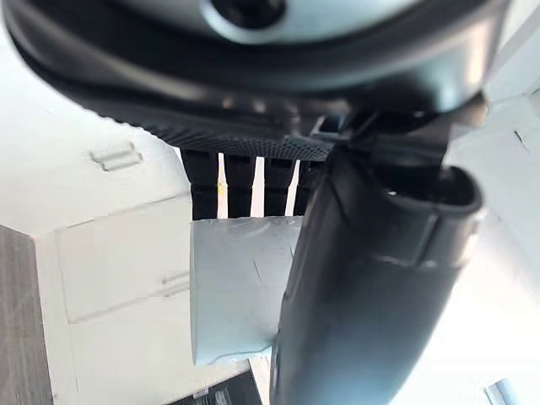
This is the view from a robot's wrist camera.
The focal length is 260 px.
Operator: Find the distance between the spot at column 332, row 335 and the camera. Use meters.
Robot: 0.064 meters
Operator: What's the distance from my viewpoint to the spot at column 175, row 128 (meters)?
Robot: 0.062 meters
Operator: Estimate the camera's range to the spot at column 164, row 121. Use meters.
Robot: 0.056 meters
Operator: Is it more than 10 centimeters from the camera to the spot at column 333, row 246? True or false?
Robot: False
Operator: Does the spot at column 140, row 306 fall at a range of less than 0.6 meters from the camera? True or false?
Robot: False
